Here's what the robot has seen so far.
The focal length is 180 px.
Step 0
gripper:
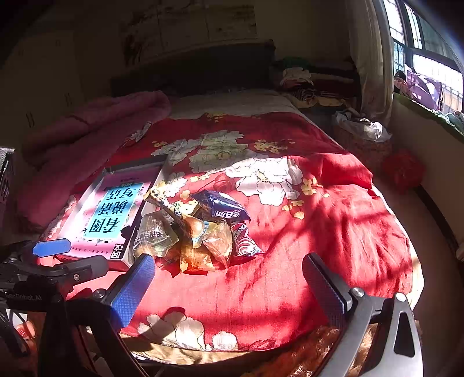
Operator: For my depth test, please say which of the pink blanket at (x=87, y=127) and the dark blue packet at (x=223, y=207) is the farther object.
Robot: As for the pink blanket at (x=87, y=127) and the dark blue packet at (x=223, y=207), the farther away is the pink blanket.
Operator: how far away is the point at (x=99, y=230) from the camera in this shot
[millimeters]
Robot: Measured from the camera, the point at (x=99, y=230) is 290mm away.
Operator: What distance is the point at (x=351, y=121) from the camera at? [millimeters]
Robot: Looking through the camera, the point at (x=351, y=121) is about 1049mm away.
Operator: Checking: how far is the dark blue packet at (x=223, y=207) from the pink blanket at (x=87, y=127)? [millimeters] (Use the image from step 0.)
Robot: Between the dark blue packet at (x=223, y=207) and the pink blanket at (x=87, y=127), the distance is 903mm.
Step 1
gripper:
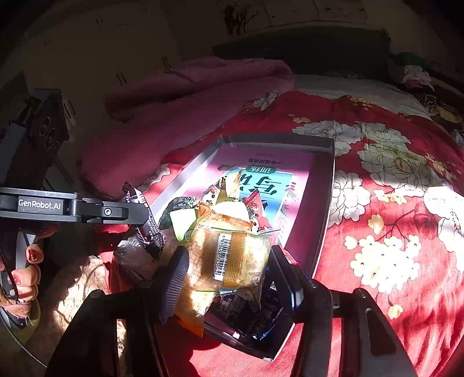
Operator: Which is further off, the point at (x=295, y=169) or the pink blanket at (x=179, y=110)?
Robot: When the point at (x=295, y=169) and the pink blanket at (x=179, y=110) are compared by camera distance, the farther is the pink blanket at (x=179, y=110).
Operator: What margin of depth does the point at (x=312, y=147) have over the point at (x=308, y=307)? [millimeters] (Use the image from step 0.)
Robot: Behind the point at (x=308, y=307), at a greater camera distance, sits the point at (x=312, y=147), by 247mm.
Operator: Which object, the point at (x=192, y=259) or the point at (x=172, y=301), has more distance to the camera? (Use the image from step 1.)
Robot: Of the pair the point at (x=192, y=259) and the point at (x=172, y=301), the one farther out is the point at (x=192, y=259).
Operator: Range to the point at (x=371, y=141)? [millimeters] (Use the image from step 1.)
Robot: The estimated depth of the point at (x=371, y=141) from the camera is 248mm.
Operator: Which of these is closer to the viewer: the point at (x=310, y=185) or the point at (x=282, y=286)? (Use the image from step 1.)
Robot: In the depth comparison of the point at (x=310, y=185) and the point at (x=282, y=286), the closer one is the point at (x=282, y=286).
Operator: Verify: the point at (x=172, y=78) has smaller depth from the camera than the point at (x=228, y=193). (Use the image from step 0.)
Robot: Nope.
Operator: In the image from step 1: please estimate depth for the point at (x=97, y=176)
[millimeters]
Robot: The range from the camera to the point at (x=97, y=176) is 327mm.
